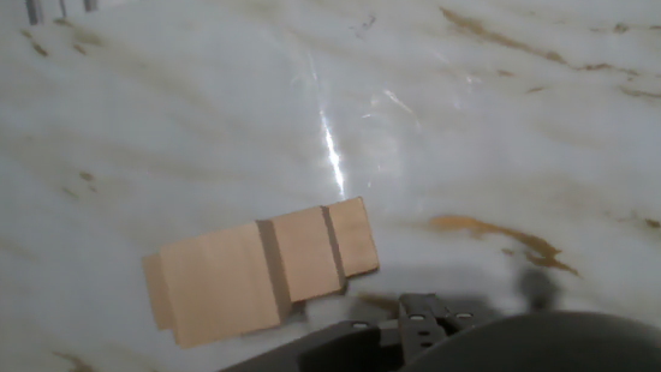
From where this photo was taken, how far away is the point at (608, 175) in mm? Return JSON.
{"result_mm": 393}

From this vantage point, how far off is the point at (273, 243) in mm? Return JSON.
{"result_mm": 298}

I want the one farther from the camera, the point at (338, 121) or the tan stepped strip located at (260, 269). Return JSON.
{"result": "point at (338, 121)"}

